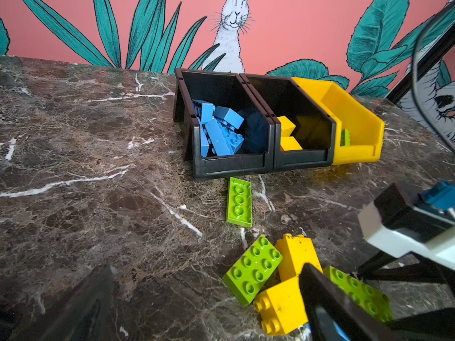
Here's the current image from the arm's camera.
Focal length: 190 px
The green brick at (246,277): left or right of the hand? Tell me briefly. It's right for the green brick at (246,277).
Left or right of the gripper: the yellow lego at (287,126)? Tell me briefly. Right, I think.
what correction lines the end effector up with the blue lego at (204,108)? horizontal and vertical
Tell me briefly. Move 0.5 cm right and 2.5 cm up to align with the blue lego at (204,108).
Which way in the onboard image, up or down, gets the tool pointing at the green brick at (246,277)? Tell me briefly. Down, in the image.
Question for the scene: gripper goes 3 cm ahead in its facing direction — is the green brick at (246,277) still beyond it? Yes.
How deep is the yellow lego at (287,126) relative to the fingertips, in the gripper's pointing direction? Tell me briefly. 28.7 cm.
